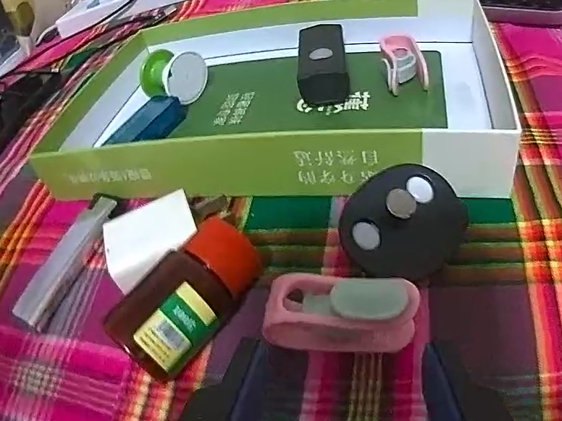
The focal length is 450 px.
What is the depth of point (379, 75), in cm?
24.7
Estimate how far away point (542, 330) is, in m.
0.138
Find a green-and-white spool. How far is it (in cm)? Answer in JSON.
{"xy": [169, 74], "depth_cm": 23.7}
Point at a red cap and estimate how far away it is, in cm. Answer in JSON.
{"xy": [217, 244], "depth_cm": 14.5}
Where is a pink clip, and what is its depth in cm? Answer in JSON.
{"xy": [298, 328], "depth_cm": 13.3}
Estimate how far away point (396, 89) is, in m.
0.227
